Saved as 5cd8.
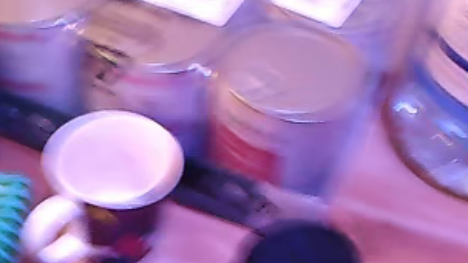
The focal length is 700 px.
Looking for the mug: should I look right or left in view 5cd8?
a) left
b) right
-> a)
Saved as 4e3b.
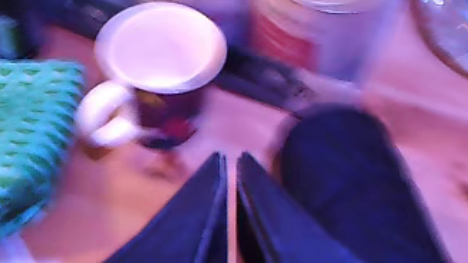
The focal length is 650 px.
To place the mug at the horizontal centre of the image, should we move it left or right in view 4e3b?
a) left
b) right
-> b)
